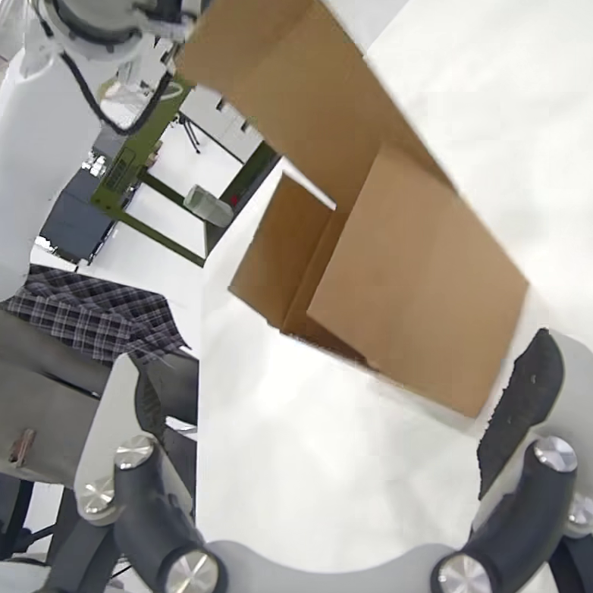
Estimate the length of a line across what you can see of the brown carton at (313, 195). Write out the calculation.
Physical size ≈ 18.7 cm
Edge pixels: (195, 32), (472, 415)
Size in the image = sqrt((472 - 195)^2 + (415 - 32)^2) = 473 px
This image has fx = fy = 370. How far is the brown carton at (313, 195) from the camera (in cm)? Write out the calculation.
Depth = focal length * physical size / size in the image = 370 * 18.7 / 473 = 14.6 cm
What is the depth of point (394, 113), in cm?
12.0
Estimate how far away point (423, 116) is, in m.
0.32
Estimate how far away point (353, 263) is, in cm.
12.7
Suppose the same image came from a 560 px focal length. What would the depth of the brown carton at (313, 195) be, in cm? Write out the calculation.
Depth = focal length * physical size / size in the image = 560 * 18.7 / 473 = 22.1 cm
